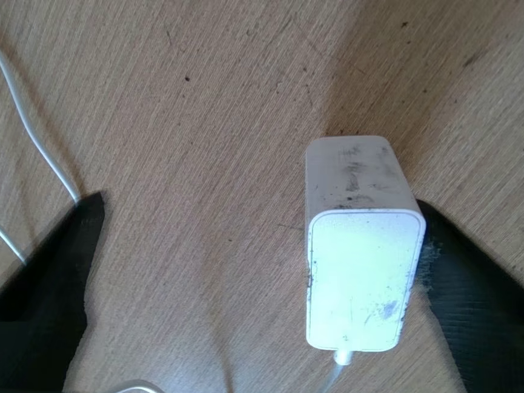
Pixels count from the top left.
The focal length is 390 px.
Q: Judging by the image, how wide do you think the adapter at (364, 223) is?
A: 2.9 cm or so.
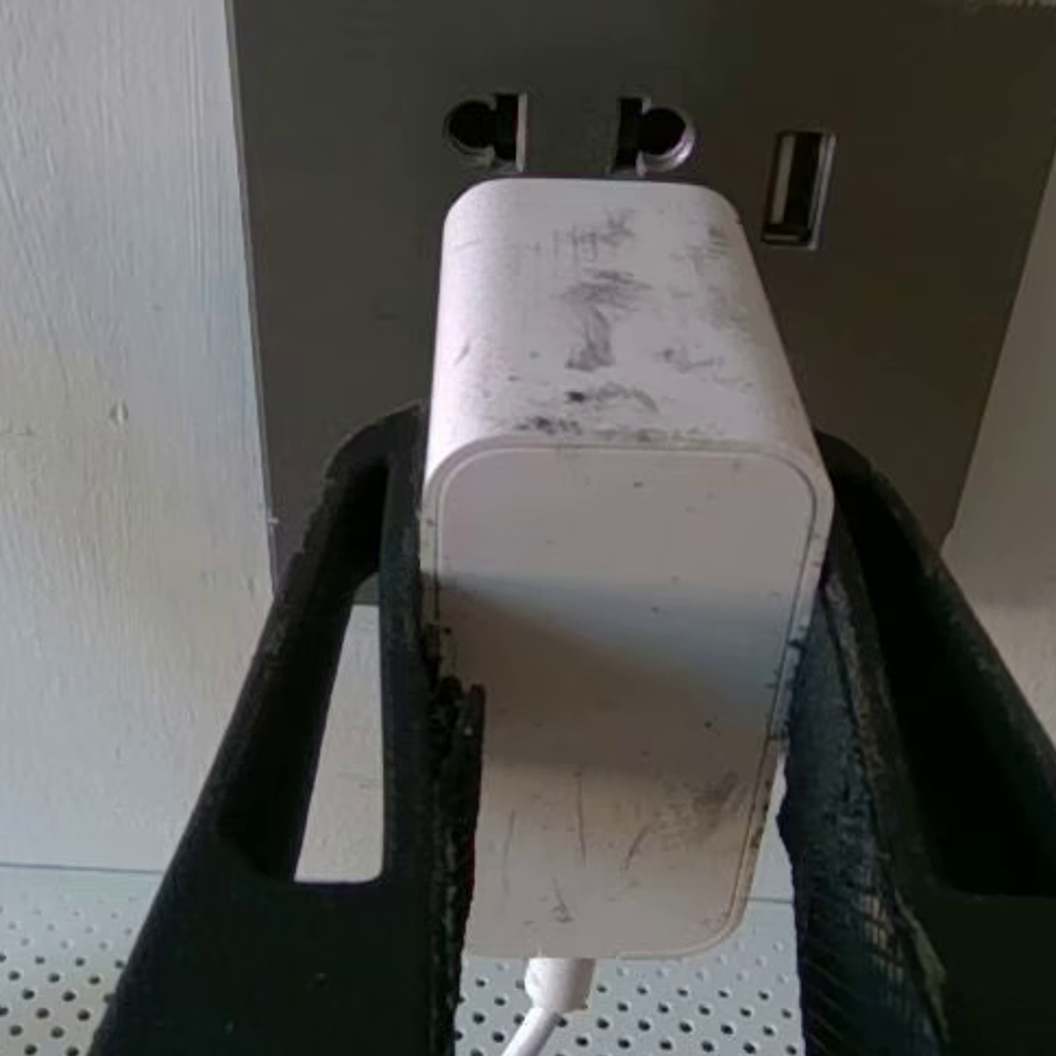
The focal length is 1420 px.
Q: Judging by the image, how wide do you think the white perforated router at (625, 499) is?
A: 2.9 cm or so.
